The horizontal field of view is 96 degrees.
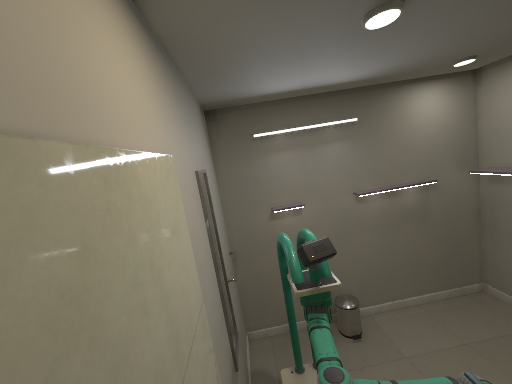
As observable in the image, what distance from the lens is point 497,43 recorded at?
178.6 cm

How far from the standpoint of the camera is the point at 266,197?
250.0 centimetres

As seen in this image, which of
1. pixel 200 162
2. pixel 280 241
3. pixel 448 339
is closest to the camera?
pixel 280 241

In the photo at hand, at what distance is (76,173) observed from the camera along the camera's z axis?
34.2 centimetres

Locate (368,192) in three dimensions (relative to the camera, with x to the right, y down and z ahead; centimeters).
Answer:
(119.1, 0.5, 245.4)

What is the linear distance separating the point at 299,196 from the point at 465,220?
6.621ft

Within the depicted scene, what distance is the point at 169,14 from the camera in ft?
2.774

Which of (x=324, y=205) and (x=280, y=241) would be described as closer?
(x=280, y=241)

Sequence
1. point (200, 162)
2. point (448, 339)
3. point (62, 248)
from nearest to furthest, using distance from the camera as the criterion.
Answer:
point (62, 248) < point (200, 162) < point (448, 339)

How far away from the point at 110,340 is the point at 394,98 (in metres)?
2.986

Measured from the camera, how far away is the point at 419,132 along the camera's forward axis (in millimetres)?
2546

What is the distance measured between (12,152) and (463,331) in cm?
345.6

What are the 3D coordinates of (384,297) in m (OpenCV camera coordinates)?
(1.533, 1.259, 2.764)

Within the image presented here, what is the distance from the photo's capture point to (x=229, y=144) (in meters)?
2.400

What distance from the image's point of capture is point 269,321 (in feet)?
8.805

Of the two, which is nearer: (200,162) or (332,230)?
(200,162)

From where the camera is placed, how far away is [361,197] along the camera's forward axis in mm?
2586

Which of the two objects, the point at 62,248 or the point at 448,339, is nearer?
the point at 62,248

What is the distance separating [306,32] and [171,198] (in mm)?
1030

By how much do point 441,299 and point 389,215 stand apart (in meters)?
1.282

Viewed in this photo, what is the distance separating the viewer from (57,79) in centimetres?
34.8

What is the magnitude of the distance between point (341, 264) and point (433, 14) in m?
2.290

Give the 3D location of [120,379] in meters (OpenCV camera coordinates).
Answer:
(-0.210, 0.290, 0.358)
